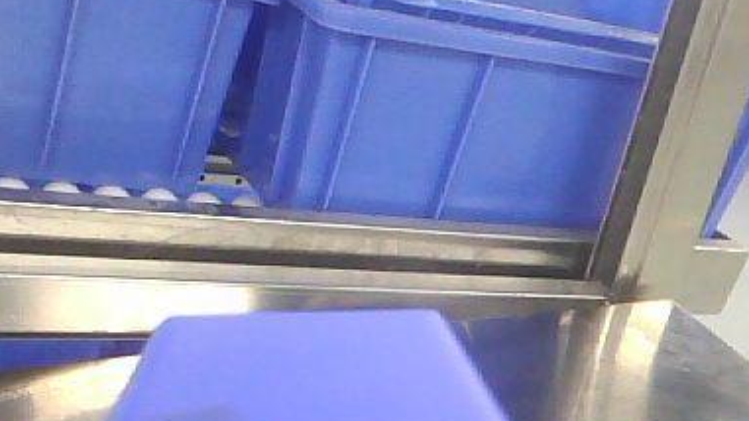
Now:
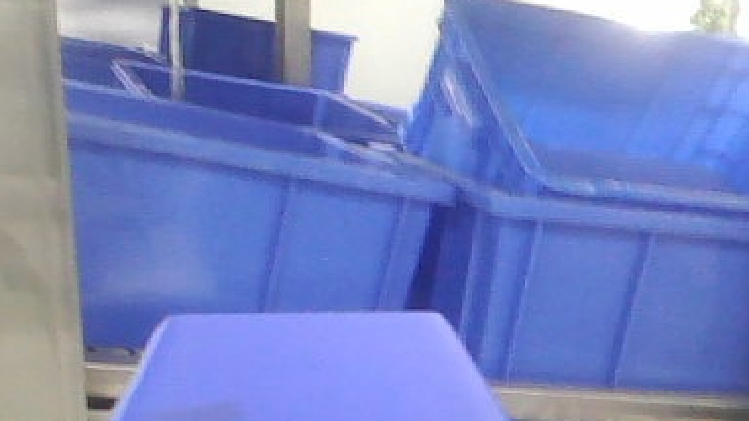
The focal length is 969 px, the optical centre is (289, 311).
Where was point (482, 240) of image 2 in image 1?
[308, 53]
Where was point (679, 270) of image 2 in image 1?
[514, 96]
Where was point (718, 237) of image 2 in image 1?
[559, 61]
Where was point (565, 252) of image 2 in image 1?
[397, 71]
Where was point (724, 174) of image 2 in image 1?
out of view
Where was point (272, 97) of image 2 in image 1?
out of view
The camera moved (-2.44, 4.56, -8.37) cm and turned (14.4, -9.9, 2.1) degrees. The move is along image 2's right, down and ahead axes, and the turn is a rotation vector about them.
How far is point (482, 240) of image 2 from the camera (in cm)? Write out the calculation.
In image 1: (308, 53)
Lens distortion: small
With the camera's turn undone = (308, 53) rotated by (-14.4, 9.9, -2.1) degrees = (470, 297)
Disparity in y = 297 - 240 = 57 px
Pixels from centre = 297 - 311 = -14 px
Depth = (focal length * move down - pixels from centre * move ahead) / disparity = (969 * 4.56 - (-14) * (-8.37)) / 57 = (4418.64 - 117.18) / 57 = 4301.46 / 57 = 75.5 cm
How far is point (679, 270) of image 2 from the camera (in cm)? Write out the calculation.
In image 1: (514, 96)
Lens distortion: small
With the camera's turn undone = (514, 96) rotated by (-14.4, 9.9, -2.1) degrees = (688, 327)
Disparity in y = 327 - 270 = 57 px
Pixels from centre = 327 - 311 = 16 px
Depth = (focal length * move down - pixels from centre * move ahead) / disparity = (969 * 4.56 - 16 * (-8.37)) / 57 = (4418.64 - (-133.92)) / 57 = 4552.56 / 57 = 79.9 cm
